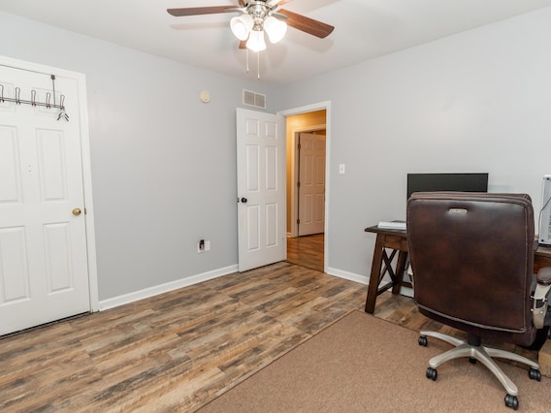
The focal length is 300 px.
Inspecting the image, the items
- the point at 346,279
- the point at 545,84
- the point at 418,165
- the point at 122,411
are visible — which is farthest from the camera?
the point at 346,279

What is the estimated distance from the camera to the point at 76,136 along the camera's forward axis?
2.50 meters

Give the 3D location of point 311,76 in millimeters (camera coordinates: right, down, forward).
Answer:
(445, -1618, 3680)

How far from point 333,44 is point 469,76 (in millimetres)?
1220

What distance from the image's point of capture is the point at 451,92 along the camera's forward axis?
2722mm

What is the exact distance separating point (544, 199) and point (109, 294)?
11.5 ft

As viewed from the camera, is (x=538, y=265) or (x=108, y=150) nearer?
(x=538, y=265)

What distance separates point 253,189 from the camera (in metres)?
3.81

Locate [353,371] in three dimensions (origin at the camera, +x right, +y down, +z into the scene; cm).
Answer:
(49, 104, 187)

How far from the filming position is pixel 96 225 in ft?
8.76

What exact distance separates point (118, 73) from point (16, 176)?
125 centimetres

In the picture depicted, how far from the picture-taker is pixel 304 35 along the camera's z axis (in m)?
2.57

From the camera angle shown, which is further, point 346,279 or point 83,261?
point 346,279

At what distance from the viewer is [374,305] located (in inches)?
106

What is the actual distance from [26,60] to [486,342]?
4118 mm

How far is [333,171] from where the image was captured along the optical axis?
3.62 m

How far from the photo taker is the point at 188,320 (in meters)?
2.53

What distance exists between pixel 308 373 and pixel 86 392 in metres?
1.32

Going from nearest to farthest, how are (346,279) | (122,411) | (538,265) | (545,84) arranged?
(122,411), (538,265), (545,84), (346,279)

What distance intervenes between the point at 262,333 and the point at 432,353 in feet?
3.95

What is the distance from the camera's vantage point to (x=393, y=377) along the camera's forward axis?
1820mm

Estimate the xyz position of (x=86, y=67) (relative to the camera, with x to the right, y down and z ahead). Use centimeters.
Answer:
(-166, -122, 253)

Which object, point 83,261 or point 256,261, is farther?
point 256,261
